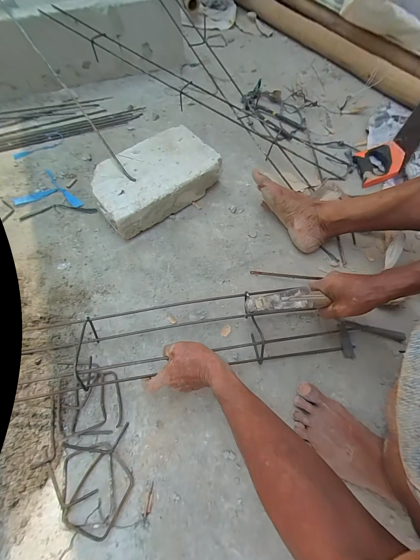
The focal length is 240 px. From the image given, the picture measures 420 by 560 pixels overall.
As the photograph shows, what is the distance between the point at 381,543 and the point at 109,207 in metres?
0.616

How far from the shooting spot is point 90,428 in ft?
1.354

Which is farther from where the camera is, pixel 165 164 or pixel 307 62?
pixel 307 62

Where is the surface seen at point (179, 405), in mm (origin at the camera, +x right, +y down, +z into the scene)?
(-54, 225, 428)

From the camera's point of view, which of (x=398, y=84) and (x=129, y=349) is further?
(x=398, y=84)

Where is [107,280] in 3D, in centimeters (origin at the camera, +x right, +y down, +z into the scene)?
(-23.3, 0.2, 54.3)

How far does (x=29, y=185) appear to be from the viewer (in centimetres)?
68.3

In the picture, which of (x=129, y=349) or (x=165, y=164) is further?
(x=165, y=164)

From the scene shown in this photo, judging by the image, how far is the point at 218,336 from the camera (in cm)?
48.7

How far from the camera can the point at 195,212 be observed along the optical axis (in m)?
0.634

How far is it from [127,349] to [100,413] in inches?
4.54

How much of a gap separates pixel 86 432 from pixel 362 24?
5.037 ft

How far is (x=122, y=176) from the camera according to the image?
1.887ft

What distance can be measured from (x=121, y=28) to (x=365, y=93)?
91.3cm

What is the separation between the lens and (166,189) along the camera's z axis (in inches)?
22.08

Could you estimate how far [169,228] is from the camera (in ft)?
1.966

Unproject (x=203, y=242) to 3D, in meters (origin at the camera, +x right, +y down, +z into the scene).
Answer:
(-0.015, -0.092, 0.588)

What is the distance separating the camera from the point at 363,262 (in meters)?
0.564

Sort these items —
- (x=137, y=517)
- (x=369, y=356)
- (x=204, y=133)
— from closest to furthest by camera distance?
1. (x=137, y=517)
2. (x=369, y=356)
3. (x=204, y=133)

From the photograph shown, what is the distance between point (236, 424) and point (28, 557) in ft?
1.250

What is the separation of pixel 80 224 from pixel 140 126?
0.421 metres

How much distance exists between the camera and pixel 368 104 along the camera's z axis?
837mm

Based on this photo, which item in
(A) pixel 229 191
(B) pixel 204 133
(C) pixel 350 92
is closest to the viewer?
(A) pixel 229 191
